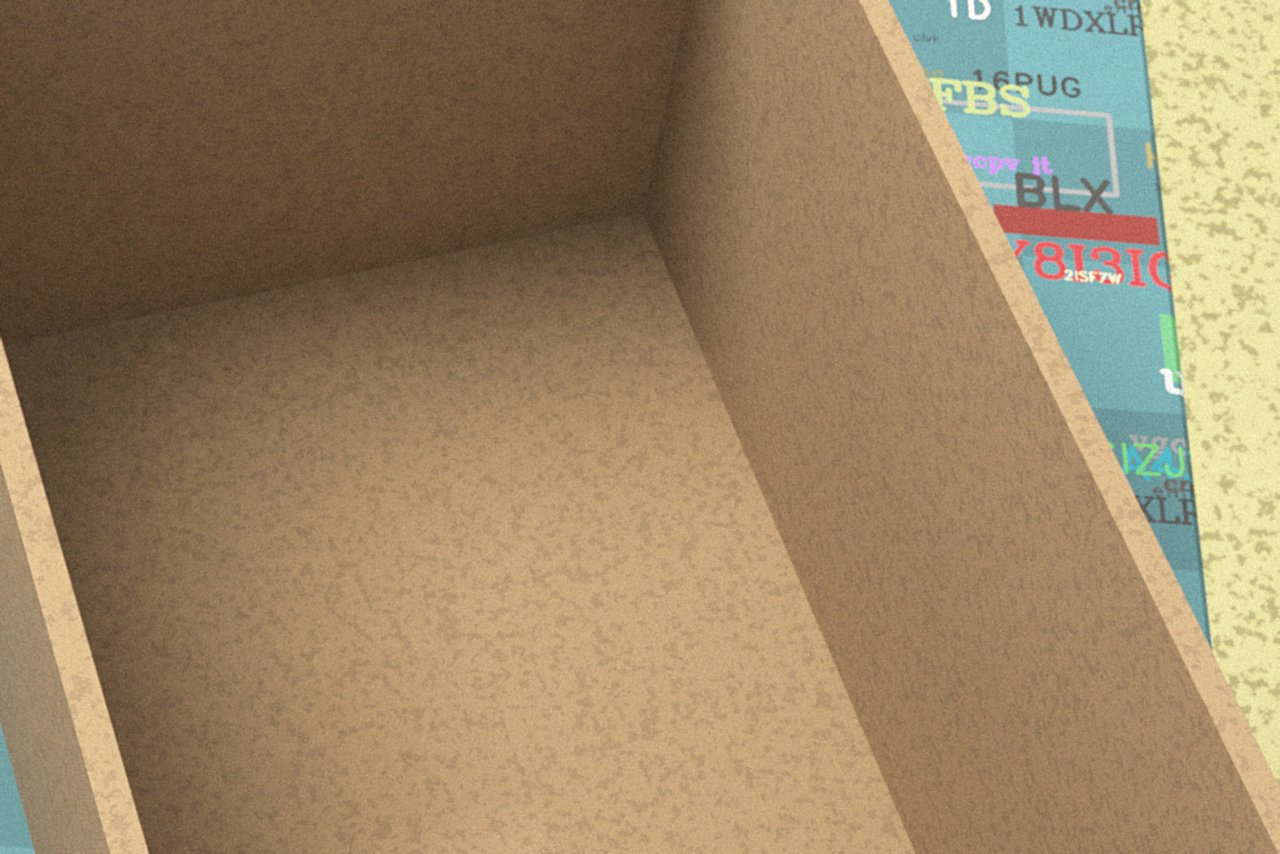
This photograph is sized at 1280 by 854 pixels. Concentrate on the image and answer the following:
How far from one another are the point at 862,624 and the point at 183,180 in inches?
7.58

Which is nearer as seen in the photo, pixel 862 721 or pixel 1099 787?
pixel 1099 787

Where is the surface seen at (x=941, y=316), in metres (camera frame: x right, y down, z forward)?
(0.062, -0.023, 0.627)

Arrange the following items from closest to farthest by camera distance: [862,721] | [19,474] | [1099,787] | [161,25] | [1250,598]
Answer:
[19,474], [1099,787], [161,25], [862,721], [1250,598]

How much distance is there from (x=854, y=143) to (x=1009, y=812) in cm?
14.7

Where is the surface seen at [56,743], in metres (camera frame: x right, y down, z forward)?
(-0.108, 0.059, 0.564)

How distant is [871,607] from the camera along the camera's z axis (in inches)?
27.74

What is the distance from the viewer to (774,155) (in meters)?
0.701

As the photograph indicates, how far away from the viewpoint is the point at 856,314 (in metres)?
0.673

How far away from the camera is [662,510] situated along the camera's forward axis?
75.6cm

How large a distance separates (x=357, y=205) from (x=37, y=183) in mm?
86

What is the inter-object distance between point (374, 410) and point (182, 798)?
0.116 meters

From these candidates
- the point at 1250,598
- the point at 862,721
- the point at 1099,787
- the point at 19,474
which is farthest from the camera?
the point at 1250,598

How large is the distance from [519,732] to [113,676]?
96 millimetres

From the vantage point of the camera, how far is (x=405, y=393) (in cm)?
76.5

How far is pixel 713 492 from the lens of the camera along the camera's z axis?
76.1 cm

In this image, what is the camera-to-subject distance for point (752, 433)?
75.9 centimetres

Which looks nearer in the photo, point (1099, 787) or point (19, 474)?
point (19, 474)

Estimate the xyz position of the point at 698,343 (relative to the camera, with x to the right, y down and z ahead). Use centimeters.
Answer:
(1.5, -2.1, 78.5)

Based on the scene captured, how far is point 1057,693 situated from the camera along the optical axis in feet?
2.009

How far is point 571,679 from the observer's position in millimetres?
727

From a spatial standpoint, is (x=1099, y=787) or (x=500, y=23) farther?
(x=500, y=23)

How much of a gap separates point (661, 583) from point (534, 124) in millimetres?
118
